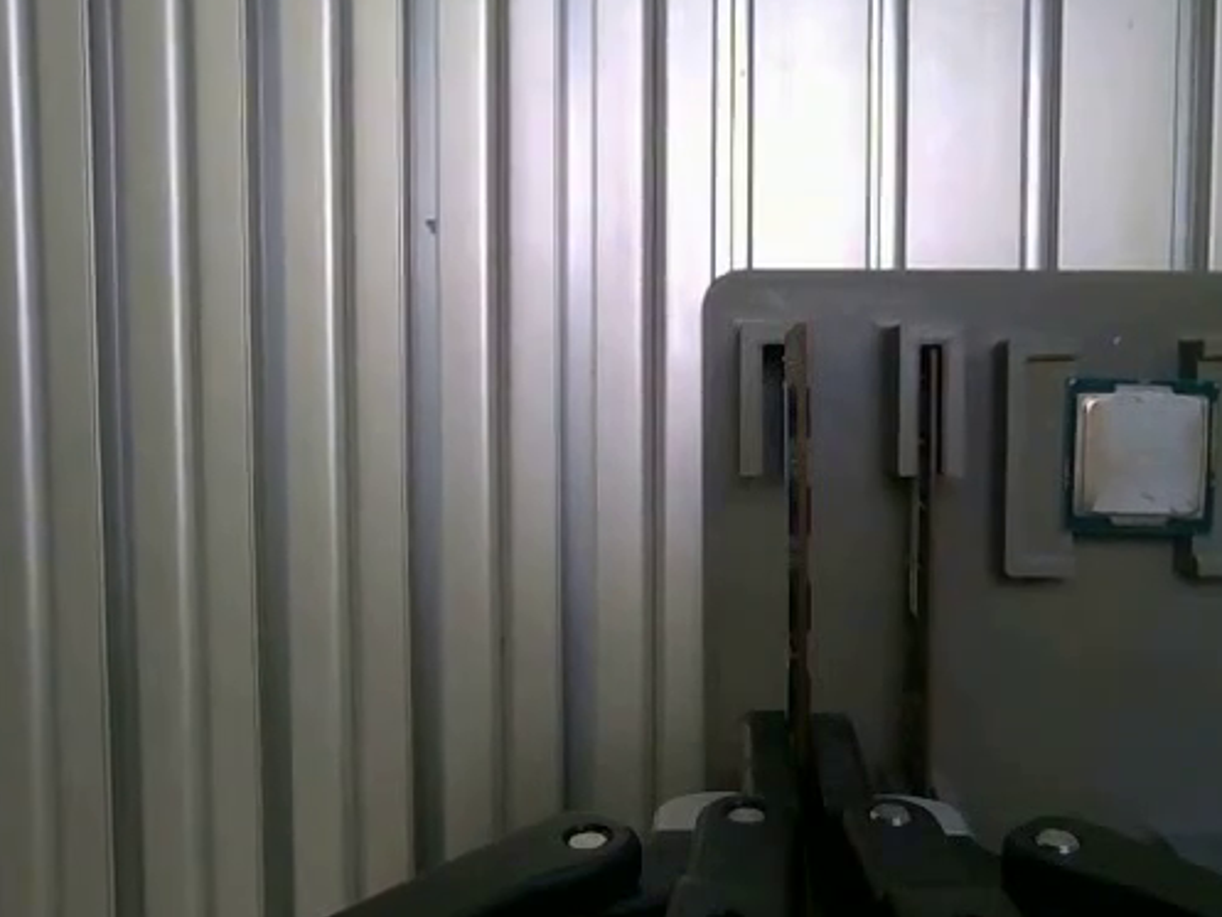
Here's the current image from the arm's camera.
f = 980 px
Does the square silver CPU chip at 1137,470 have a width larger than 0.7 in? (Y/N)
Y
